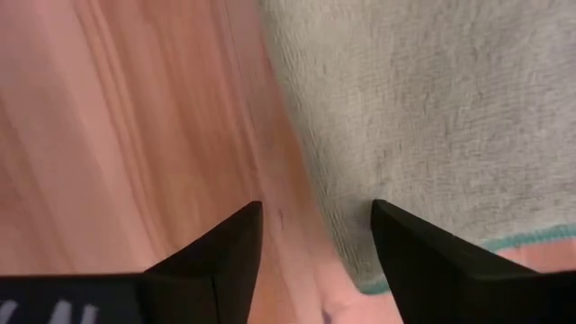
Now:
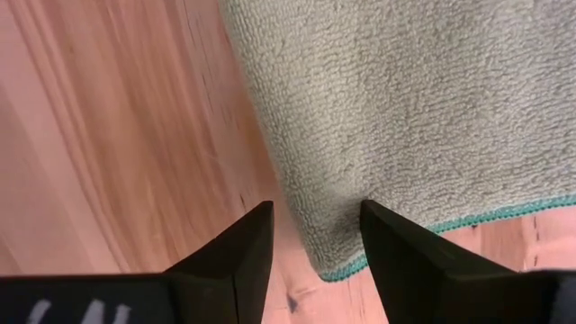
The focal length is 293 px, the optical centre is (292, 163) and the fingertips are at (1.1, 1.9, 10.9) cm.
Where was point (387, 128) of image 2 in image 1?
[426, 144]
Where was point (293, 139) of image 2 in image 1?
[326, 153]
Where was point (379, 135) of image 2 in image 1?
[417, 151]
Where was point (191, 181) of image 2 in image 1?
[232, 192]
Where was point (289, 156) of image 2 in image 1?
[321, 169]
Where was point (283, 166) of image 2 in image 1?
[316, 180]
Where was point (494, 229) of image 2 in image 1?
[548, 250]
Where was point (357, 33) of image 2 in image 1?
[394, 55]
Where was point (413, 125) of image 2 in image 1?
[453, 141]
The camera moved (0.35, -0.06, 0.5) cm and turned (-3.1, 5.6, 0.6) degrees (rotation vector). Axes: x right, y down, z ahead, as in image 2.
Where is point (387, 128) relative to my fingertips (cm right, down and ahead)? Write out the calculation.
Match in image 1: (426, 144)
Lens distortion: small
With the camera's turn undone = (426, 144) rotated by (3.1, -5.6, -0.6) degrees = (393, 128)
Disparity in x = 393 - 387 = 6 px, too small to triangulate
Depth by eye ≈ 11.1 cm
Right of the camera = (x - centre x) * depth / focal length = (387 - 292) * 11.1 / 293 = 3.6 cm
Down from the camera = (y - centre y) * depth / focal length = (128 - 163) * 11.1 / 293 = -1.3 cm
Offset = (right, down, depth) - fingertips = (3.6, -1.3, 11.1) - (1.1, 1.9, 10.9) = (2.5, -3.2, 0.2) cm
Is that point where the fingertips would close? no
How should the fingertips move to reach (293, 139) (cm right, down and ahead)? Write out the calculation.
Match in image 1: (326, 153)
Lens distortion: small
With the camera's turn undone = (326, 153) rotated by (3.1, -5.6, -0.6) degrees = (297, 137)
Disparity in x = 297 - 293 = 4 px, too small to triangulate
Depth by eye ≈ 11.1 cm
Right of the camera = (x - centre x) * depth / focal length = (293 - 292) * 11.1 / 293 = 0.0 cm
Down from the camera = (y - centre y) * depth / focal length = (139 - 163) * 11.1 / 293 = -0.9 cm
Offset = (right, down, depth) - fingertips = (0.0, -0.9, 11.1) - (1.1, 1.9, 10.9) = (-1.1, -2.8, 0.2) cm
Is that point where the fingertips would close? no
